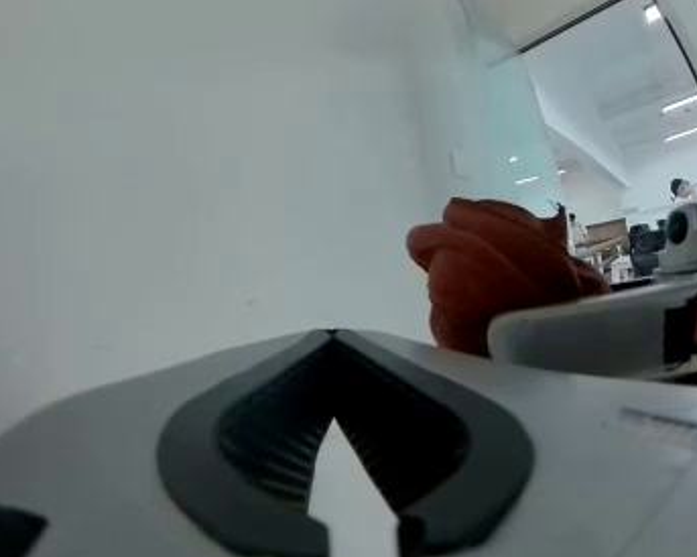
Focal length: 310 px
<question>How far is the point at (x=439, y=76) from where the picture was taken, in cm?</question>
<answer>100.9 cm</answer>
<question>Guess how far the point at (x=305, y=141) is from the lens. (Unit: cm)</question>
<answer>65.8 cm</answer>
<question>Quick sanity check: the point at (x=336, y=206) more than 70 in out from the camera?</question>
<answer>no</answer>
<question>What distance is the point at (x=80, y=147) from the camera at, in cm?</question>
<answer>38.7 cm</answer>
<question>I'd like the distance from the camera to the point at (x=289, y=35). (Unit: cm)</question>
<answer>62.0 cm</answer>
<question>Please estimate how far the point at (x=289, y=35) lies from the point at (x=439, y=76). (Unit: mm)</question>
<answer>675 mm</answer>
